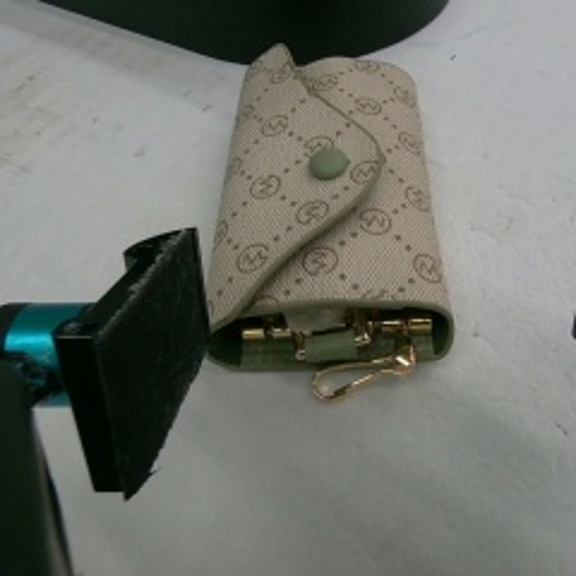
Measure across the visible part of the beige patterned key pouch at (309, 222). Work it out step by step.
Real size ≈ 5.7 cm
Edge pixels: (222, 208), (437, 244)
Apparent size = √((437 − 222)² + (244 − 208)²) = 218 px
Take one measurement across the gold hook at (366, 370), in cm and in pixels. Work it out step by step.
Real size ≈ 2.7 cm
Edge pixels: (313, 392), (413, 352)
Apparent size = √((413 − 313)² + (392 − 352)²) = 108 px
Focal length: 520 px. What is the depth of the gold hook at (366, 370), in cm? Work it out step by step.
Depth = focal length × real size ÷ apparent size = 520 × 2.7 ÷ 108 = 13.0 cm
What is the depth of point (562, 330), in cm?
14.1
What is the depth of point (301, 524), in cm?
11.4
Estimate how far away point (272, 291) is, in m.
0.122
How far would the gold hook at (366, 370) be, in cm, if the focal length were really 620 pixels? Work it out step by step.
Depth = focal length × real size ÷ apparent size = 620 × 2.7 ÷ 108 = 15.5 cm
